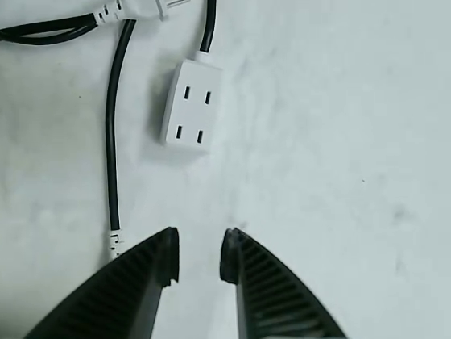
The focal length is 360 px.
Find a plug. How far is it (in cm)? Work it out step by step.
Location: (192, 109)
Endpoints: (168, 96), (219, 105)
Size in the image = √((219 - 168)² + (105 - 96)²) = 52 px
Actual size ≈ 2.8 cm
Distance from the camera = focal length · actual size / size in the image = 360 · 2.8 / 52 = 19.4 cm
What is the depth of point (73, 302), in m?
0.097
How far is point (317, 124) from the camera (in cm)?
23.2
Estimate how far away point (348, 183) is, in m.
0.240
